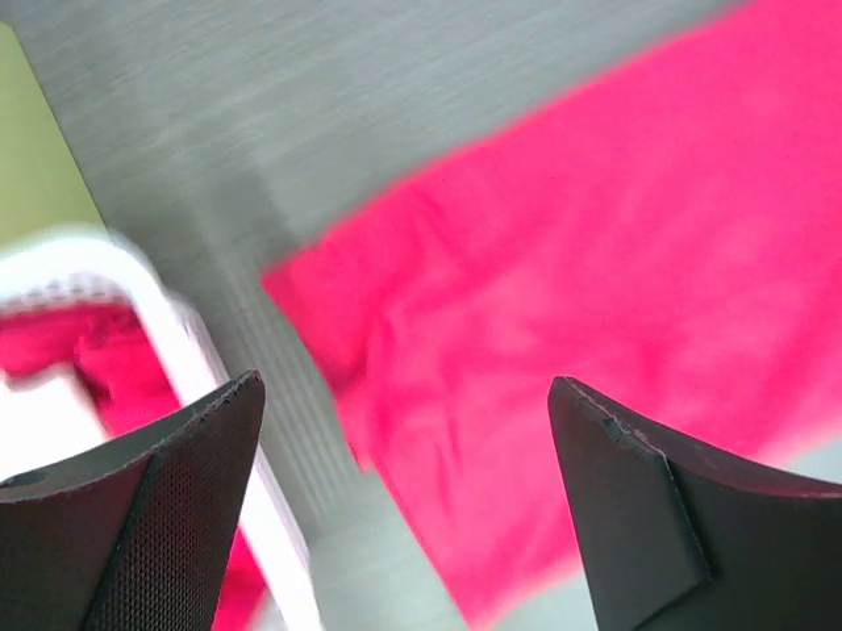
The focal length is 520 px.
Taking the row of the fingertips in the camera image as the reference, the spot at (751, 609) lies below it.
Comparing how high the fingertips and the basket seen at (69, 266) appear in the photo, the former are lower.
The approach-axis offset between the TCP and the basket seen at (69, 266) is 7.9 cm.
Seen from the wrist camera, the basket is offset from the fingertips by 15.0 cm to the left.
